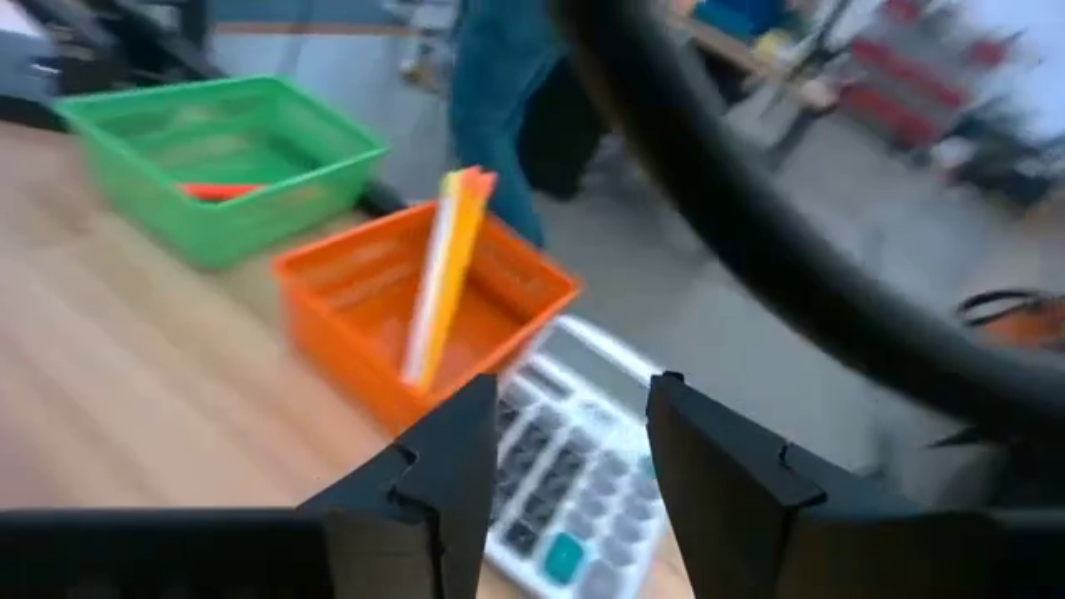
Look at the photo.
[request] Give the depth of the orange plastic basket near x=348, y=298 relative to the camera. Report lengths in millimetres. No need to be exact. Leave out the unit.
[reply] 327
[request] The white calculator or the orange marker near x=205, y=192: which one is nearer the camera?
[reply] white calculator
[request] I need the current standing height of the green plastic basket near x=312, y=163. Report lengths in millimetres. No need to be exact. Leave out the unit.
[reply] 60
